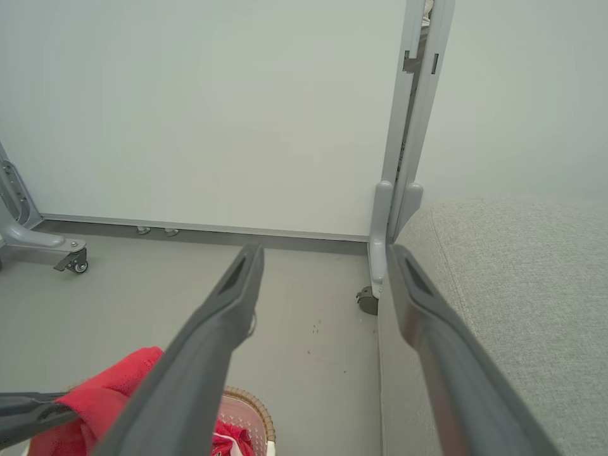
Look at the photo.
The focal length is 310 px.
From the viewpoint of this photo, the spot at (x=437, y=38) is 0.544 m away.
From the viewpoint of this photo, the spot at (x=318, y=332) is 0.641 m away.
From the viewpoint of this photo, the spot at (x=344, y=116) is 0.639 m away.
